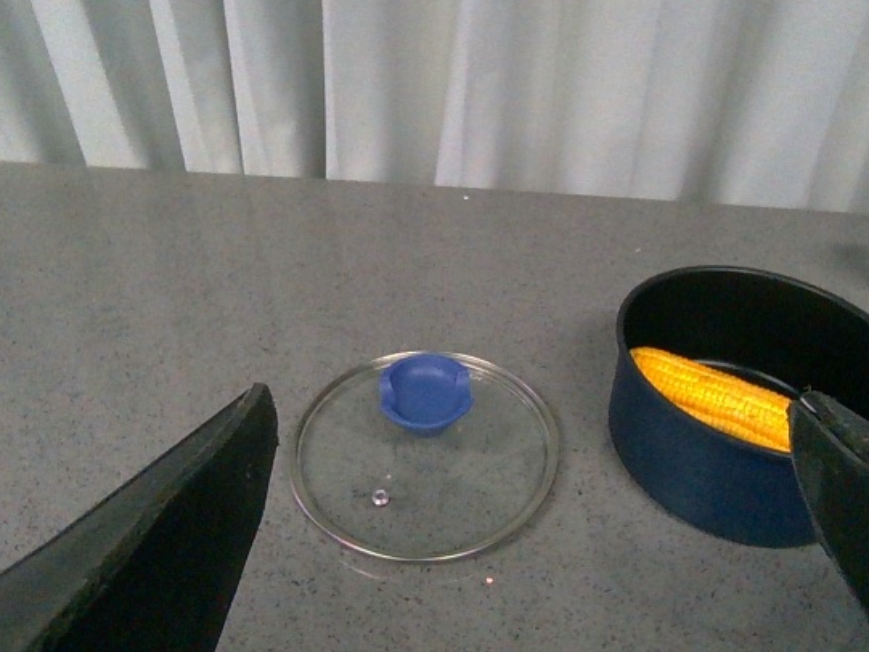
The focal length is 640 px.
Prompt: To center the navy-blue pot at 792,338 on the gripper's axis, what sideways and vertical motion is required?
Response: Right by 21.4 centimeters; down by 18.5 centimeters.

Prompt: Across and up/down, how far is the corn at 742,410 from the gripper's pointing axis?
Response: Right by 14.9 centimeters; down by 18.0 centimeters.

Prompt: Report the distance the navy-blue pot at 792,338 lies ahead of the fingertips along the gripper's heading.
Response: 27.9 centimeters.

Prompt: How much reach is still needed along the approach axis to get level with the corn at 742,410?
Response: 20.1 centimeters.

